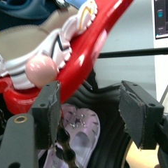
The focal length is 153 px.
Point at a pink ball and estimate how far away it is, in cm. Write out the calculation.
Location: (41, 71)
Opposite edges: (27, 78), (54, 62)
Apparent span = √((54 − 27)² + (78 − 62)²) = 31 px
Actual span ≈ 3.5 cm
Distance from the camera = focal length × actual span ÷ apparent span = 153 × 3.5 ÷ 31 = 17.3 cm
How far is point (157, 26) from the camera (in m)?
1.377
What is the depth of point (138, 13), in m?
1.431
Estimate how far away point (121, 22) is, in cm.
154.8
